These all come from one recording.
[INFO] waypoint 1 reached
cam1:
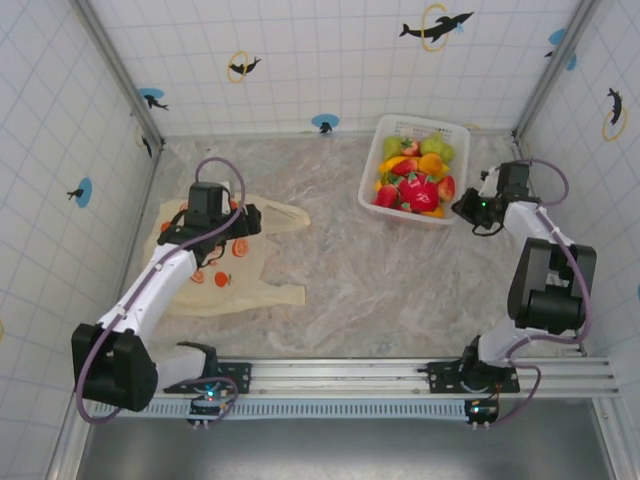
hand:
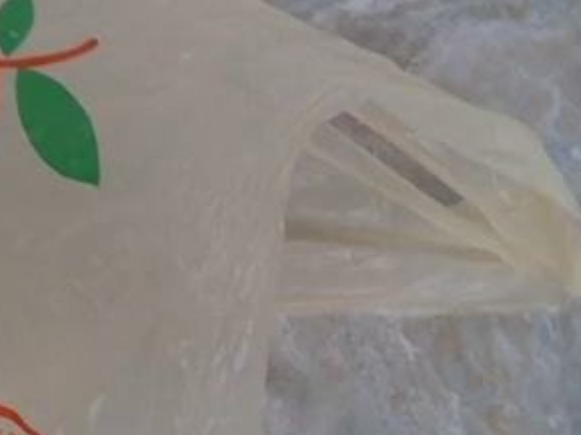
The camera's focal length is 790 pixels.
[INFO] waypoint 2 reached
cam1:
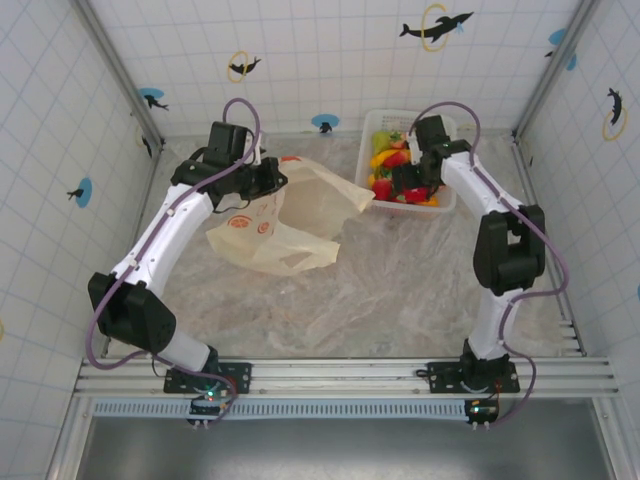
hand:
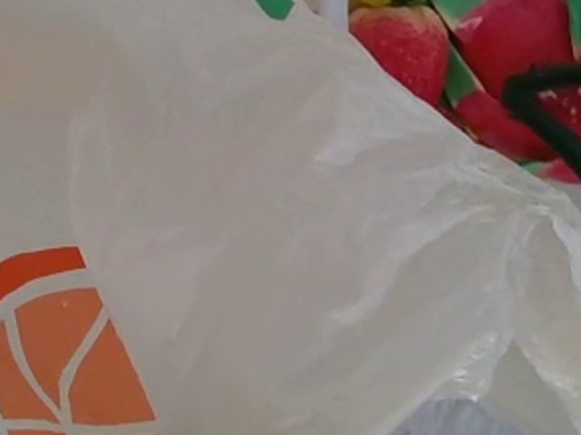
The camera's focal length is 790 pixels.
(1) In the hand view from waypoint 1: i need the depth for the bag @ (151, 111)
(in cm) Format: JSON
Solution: {"estimate_cm": 24.4}
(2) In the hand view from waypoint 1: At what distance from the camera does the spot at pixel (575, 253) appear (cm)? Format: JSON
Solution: {"estimate_cm": 29.2}
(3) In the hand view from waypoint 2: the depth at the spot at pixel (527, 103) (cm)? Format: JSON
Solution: {"estimate_cm": 36.0}
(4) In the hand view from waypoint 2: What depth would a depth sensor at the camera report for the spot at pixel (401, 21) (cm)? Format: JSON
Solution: {"estimate_cm": 36.8}
